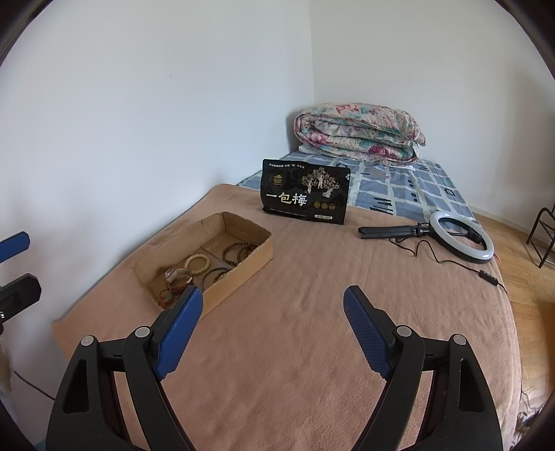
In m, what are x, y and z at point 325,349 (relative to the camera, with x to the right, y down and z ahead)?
(0.078, 0.177, 0.275)

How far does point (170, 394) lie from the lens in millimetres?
214

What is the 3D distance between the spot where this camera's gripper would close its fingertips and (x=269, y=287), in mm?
268

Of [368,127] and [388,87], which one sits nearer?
[368,127]

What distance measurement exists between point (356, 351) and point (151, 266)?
0.412 m

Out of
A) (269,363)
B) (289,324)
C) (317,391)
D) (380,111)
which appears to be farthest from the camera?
(380,111)

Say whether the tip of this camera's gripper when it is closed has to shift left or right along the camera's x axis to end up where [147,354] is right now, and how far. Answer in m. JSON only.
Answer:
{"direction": "left", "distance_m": 0.048}

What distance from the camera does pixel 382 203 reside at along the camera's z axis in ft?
2.162

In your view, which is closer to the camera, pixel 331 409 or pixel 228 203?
pixel 331 409

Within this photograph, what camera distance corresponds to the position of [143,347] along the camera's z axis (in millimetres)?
61

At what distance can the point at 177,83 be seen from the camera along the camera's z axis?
462 millimetres

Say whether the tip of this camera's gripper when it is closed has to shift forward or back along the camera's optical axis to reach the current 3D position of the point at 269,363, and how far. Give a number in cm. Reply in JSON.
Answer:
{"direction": "forward", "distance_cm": 13.4}

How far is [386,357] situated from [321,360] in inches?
9.61

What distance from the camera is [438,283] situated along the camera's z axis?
0.343 metres

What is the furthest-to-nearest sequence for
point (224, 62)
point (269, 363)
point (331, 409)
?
point (224, 62)
point (269, 363)
point (331, 409)

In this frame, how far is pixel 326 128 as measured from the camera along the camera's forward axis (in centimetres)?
104.3

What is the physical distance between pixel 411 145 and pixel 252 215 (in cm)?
91.4

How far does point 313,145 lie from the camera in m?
1.123

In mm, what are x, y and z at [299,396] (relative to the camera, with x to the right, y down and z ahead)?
(35, 219, 217)

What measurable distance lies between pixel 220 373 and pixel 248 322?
0.100 m

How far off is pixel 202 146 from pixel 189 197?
0.177 m

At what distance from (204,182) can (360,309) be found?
0.692 meters

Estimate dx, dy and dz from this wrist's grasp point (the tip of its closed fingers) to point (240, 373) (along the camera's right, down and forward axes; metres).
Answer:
(-0.047, 0.167, 0.121)

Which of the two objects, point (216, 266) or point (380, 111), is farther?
point (380, 111)

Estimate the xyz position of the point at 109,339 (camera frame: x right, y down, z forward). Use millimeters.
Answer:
(-305, 204, 274)

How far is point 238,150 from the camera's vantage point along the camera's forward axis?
2.666 ft

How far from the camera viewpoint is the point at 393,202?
65.7 cm
